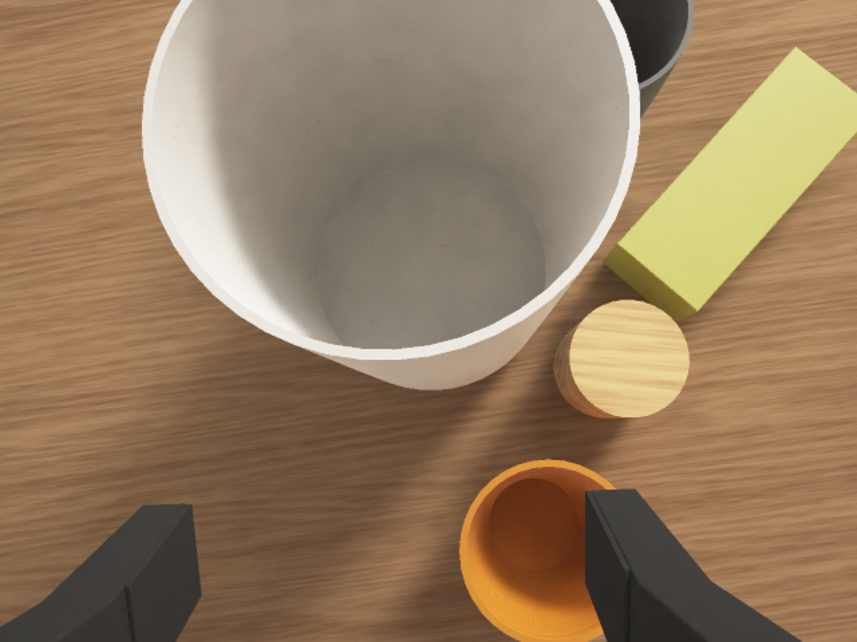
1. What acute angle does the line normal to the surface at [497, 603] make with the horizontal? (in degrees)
8 deg
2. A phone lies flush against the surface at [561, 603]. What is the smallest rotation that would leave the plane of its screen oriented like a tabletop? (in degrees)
82 deg
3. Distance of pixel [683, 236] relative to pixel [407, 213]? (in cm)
15.1 centimeters
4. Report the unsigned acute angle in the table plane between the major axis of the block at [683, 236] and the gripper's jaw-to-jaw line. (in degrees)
46 deg
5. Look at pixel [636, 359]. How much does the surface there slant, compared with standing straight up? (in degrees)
90 deg
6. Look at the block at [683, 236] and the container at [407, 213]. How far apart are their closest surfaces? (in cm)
3.0 centimeters
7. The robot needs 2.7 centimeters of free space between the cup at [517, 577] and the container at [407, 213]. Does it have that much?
yes
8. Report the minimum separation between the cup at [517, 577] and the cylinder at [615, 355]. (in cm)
3.0 centimeters
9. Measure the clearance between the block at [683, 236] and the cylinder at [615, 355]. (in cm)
1.8 centimeters
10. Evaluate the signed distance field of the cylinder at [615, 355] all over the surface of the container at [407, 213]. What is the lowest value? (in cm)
1.6 centimeters
